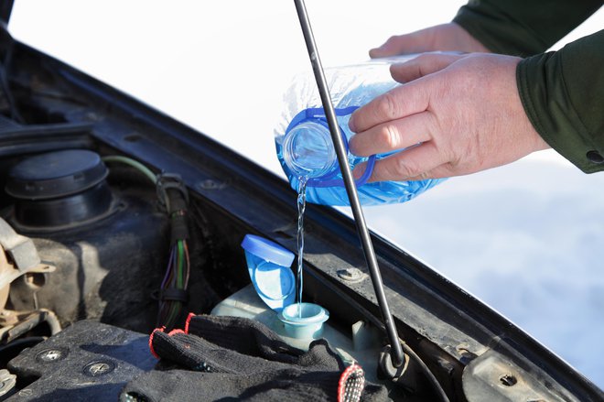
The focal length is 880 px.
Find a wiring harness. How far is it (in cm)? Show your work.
Location: (177, 240)
Edge pixels: (159, 174), (177, 320)
Apparent size = √((177 - 159)² + (320 - 174)²) = 147 px
Physical size ≈ 18.3 cm
Depth = focal length × physical size / apparent size = 880 × 18.3 / 147 = 109.6 cm
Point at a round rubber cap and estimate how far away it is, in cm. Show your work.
Location: (56, 174)
Edge pixels: (6, 184), (104, 165)
Apparent size = √((104 - 6)² + (184 - 165)²) = 100 px
Physical size ≈ 12.6 cm
Depth = focal length × physical size / apparent size = 880 × 12.6 / 100 = 110.9 cm
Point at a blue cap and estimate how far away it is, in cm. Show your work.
Location: (270, 271)
Edge pixels: (253, 234), (285, 306)
Apparent size = √((285 - 253)² + (306 - 234)²) = 79 px
Physical size ≈ 8.8 cm
Depth = focal length × physical size / apparent size = 880 × 8.8 / 79 = 98.0 cm
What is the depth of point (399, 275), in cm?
99.1
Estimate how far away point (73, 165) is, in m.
1.120
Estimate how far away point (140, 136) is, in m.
1.321
